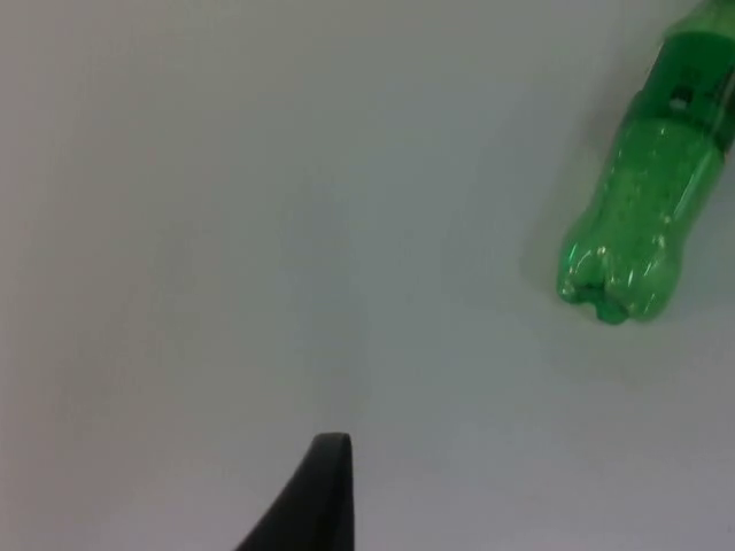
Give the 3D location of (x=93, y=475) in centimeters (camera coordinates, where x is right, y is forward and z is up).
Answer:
(-15.4, 39.2, -10.4)

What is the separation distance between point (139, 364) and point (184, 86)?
18.2cm

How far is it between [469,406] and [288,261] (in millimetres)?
137

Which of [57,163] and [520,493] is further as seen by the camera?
[57,163]

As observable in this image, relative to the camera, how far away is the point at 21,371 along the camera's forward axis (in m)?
0.410

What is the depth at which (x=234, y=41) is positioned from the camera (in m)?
0.468

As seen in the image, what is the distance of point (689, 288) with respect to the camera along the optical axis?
1.356ft

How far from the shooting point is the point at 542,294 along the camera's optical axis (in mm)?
415

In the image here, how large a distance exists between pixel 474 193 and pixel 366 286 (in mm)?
89

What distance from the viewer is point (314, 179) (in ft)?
1.440

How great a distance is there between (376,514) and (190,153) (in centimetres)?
24.7

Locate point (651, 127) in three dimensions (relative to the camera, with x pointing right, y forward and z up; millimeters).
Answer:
(150, 382, 86)

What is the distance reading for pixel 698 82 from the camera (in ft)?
1.260

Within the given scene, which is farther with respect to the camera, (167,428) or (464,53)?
(464,53)

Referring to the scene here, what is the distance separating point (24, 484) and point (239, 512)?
120 millimetres

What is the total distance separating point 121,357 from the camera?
411 mm

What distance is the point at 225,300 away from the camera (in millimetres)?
419

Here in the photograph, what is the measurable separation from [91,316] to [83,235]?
0.169ft

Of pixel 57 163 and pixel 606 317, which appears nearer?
pixel 606 317

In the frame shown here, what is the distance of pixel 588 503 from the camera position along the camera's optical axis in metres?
0.382

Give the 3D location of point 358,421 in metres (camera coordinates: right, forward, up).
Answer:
(-0.007, 0.397, -0.075)
